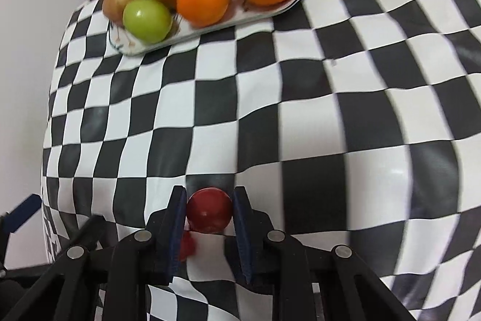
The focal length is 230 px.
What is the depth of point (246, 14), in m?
0.196
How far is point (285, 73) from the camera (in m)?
0.160
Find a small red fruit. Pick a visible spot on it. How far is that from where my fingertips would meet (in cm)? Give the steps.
Where the fingertips would meet: pixel (210, 196), depth ≈ 12.9 cm
Small red fruit: pixel (208, 210), depth ≈ 11.3 cm
Ahead = object depth − fingertip depth = 11.3 − 12.9 = -1.6 cm
Right of the fingertips ≈ -0.1 cm
Down from the fingertips ≈ 0.3 cm
Distance = √(ahead² + right² + down²) = √((-1.6)² + (-0.1)² + 0.3²) = 1.6 cm
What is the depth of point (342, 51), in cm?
14.8
